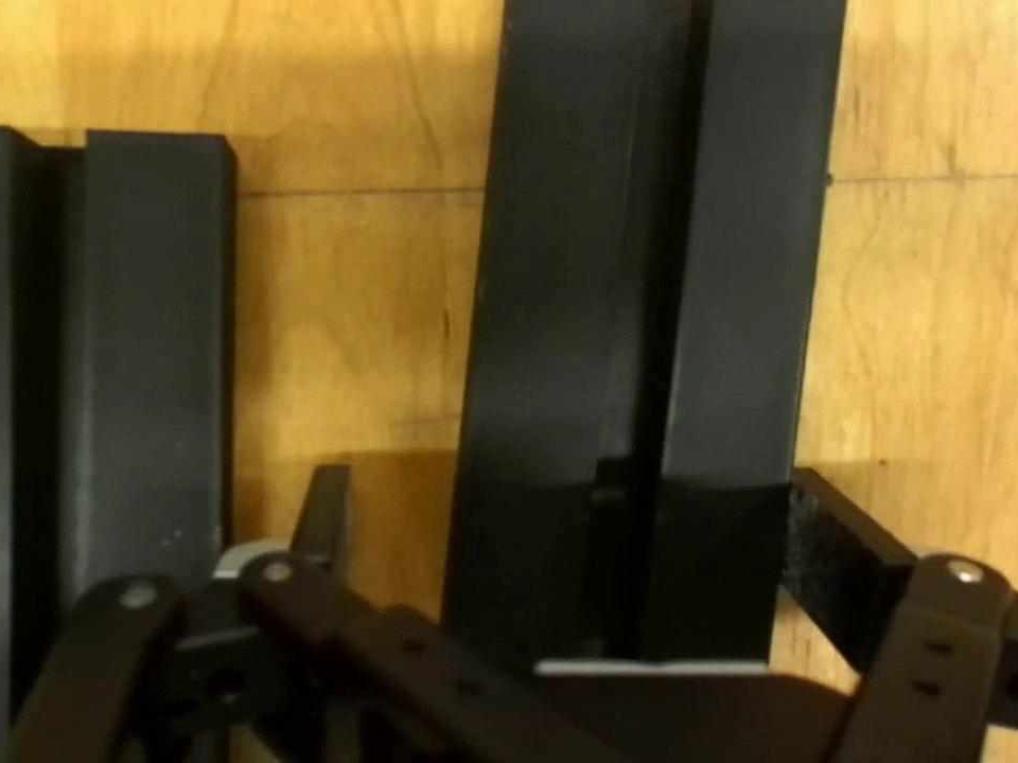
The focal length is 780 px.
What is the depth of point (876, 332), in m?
0.164
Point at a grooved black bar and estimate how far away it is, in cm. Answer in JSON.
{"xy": [772, 35], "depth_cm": 14.4}
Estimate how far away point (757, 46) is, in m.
0.144
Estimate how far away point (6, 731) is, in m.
0.146
